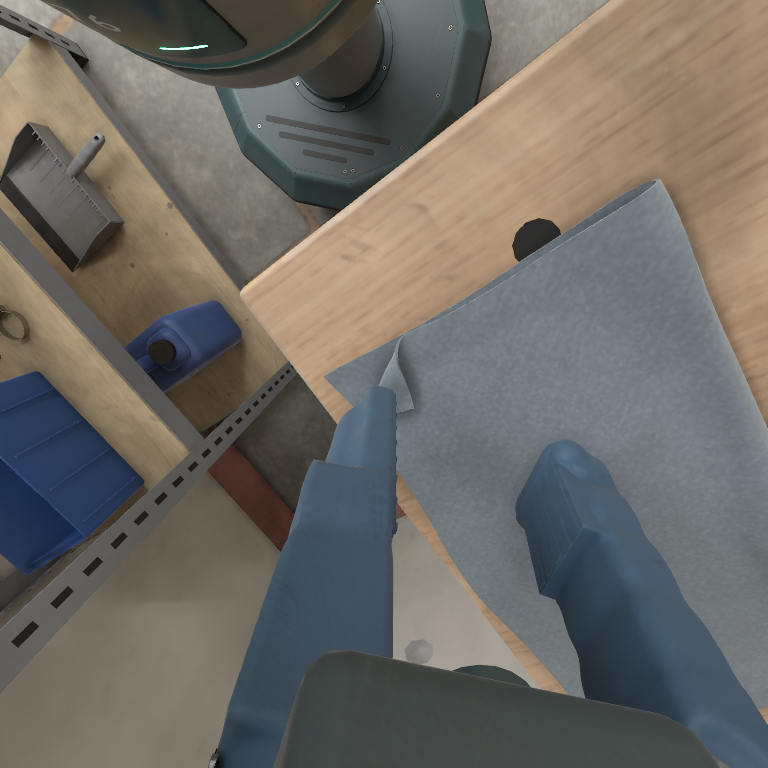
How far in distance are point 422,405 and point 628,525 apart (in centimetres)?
9.6

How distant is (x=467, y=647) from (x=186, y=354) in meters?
0.770

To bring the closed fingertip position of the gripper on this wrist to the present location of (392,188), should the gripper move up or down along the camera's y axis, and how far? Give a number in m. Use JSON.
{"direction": "up", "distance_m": 0.094}

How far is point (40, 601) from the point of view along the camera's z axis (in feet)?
1.229

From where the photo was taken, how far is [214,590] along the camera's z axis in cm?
98.4

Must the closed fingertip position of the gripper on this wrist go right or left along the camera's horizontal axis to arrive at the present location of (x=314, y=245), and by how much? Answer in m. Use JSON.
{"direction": "left", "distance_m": 0.030}

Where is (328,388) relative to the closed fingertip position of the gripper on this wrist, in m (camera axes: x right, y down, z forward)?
(-0.028, -0.014, 0.043)

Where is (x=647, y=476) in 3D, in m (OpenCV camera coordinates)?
(0.124, 0.044, 0.187)

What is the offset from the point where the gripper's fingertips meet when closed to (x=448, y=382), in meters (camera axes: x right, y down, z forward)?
(0.028, -0.017, 0.032)

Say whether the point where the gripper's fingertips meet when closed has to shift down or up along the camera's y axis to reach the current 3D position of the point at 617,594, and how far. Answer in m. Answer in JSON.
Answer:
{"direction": "down", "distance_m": 0.032}

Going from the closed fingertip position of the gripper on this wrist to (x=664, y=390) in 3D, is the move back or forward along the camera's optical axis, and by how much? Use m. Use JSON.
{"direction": "forward", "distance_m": 0.021}

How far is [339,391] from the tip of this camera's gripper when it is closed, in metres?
0.048

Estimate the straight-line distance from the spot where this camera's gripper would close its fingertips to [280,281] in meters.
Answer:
0.082

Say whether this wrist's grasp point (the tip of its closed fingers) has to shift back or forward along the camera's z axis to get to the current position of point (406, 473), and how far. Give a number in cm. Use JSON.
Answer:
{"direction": "forward", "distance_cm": 5.1}

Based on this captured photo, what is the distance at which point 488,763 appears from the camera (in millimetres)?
24

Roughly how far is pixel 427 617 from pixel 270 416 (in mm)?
722

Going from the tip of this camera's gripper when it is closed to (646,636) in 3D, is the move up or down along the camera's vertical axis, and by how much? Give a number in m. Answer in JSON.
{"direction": "down", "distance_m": 0.034}

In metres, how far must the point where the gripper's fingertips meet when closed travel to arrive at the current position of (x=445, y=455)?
0.055

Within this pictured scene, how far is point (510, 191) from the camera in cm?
15.2

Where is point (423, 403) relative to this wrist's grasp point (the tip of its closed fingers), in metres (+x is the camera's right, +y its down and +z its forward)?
(0.017, -0.007, 0.036)
